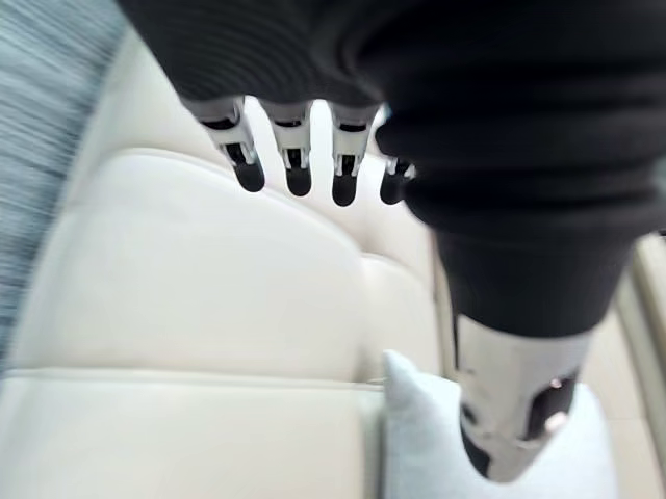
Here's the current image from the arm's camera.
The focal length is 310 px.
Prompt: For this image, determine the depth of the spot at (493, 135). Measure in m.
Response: Around 0.047 meters.

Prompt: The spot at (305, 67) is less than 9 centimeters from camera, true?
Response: Yes.

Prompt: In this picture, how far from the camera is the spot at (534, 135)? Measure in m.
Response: Around 0.045 meters.

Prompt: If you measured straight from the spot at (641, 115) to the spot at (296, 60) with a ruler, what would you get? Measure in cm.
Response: Around 5.7 centimeters.

